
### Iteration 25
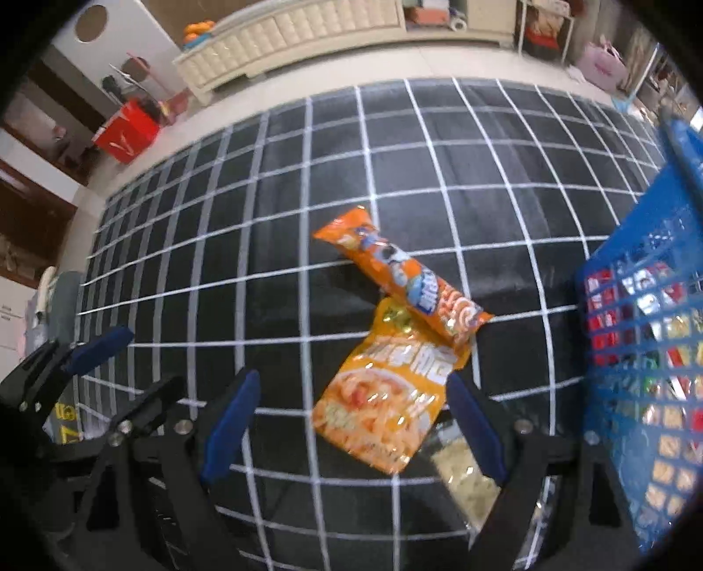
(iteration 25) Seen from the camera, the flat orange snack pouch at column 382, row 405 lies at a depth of thirteen centimetres.
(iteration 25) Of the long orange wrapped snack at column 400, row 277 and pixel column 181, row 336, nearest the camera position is the long orange wrapped snack at column 400, row 277.

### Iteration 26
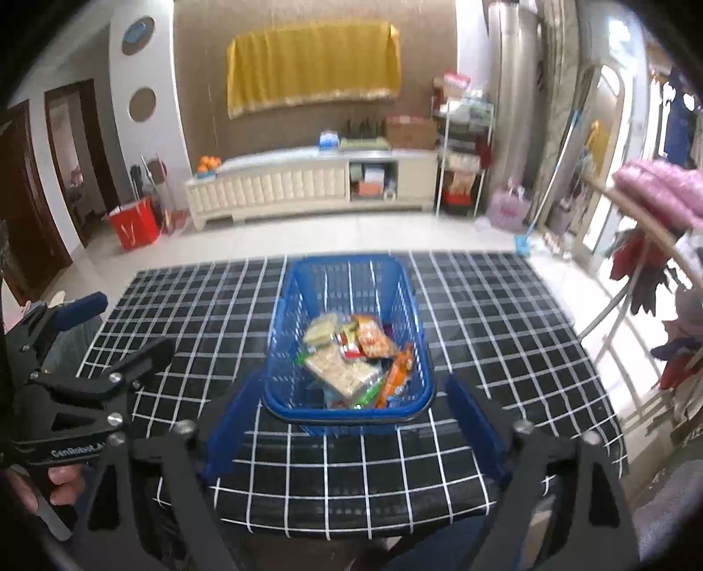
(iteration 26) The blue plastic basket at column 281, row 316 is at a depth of thirty-three centimetres.
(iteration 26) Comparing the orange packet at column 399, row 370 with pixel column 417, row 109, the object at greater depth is pixel column 417, row 109.
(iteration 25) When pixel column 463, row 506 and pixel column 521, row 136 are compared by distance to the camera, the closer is pixel column 463, row 506.
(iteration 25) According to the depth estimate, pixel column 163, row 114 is one hundred eight centimetres from the camera.
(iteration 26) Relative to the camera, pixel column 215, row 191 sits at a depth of one hundred fifty-four centimetres.
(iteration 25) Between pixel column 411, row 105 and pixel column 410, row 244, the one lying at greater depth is pixel column 411, row 105.
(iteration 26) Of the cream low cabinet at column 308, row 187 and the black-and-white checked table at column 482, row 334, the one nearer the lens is the black-and-white checked table.
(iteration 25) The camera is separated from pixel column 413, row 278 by thirteen centimetres.
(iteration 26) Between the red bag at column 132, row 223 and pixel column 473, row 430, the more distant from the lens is the red bag at column 132, row 223.
